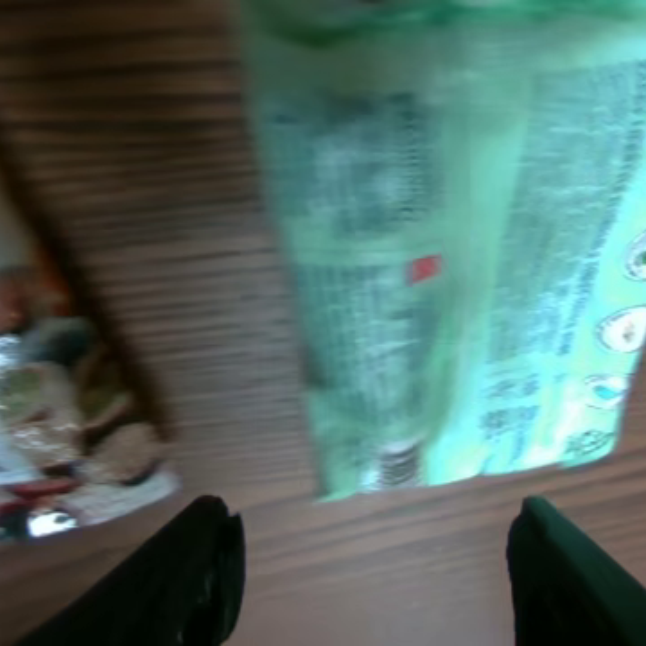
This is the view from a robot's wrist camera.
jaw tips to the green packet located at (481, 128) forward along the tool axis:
2.2 cm
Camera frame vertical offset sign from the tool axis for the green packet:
Up
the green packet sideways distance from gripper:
Right by 2.0 cm
